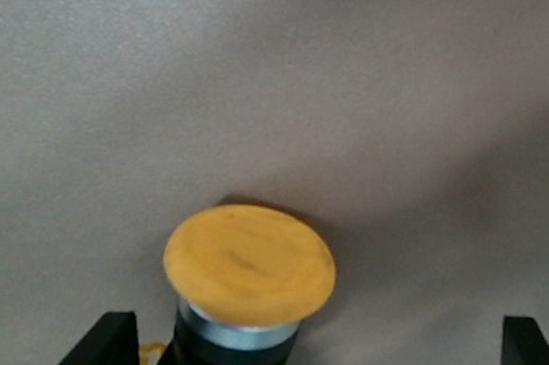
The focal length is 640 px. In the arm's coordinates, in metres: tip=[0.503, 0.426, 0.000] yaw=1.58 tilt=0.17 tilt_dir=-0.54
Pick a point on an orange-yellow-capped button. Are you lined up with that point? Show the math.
Orange-yellow-capped button: at (242, 316)
Where the gripper would land: (328, 327)
Offset right in the picture ~ -0.013 m
Offset up in the picture ~ 0.024 m
Picture right, in the arm's axes = (cos(yaw), sin(yaw)) = (cos(1.58), sin(1.58)) = (-0.009, 1.000)
Picture up, in the arm's axes = (-sin(yaw), cos(yaw)) = (-1.000, -0.009)
Move = offset right * picture right + offset up * picture up = -0.013 * (-0.009, 1.000) + 0.024 * (-1.000, -0.009) = (-0.024, -0.013) m
New position = tip + move = (0.503, 0.426) + (-0.024, -0.013) = (0.479, 0.413) m
Length of the move = sqrt((-0.024)**2 + (-0.013)**2) = 0.027 m
Lined up (within 0.02 m)? 0.027 >= 0.02, so no
